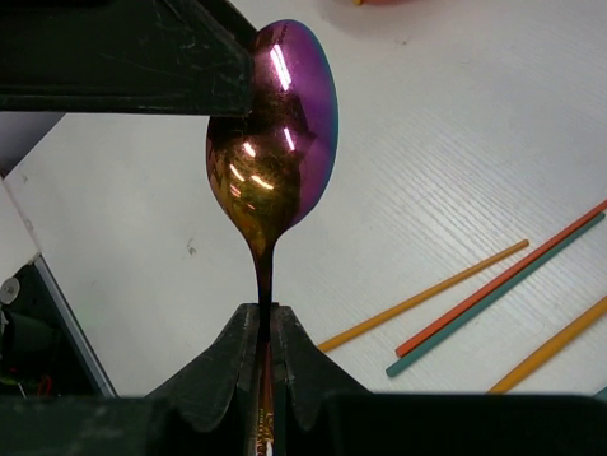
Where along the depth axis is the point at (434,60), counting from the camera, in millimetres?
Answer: 454mm
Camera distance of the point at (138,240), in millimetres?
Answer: 496mm
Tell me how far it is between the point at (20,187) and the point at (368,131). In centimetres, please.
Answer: 42.6cm
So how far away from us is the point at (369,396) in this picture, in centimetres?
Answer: 3.4cm
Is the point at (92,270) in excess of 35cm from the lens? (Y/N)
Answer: Y
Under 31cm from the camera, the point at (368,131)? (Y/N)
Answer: N
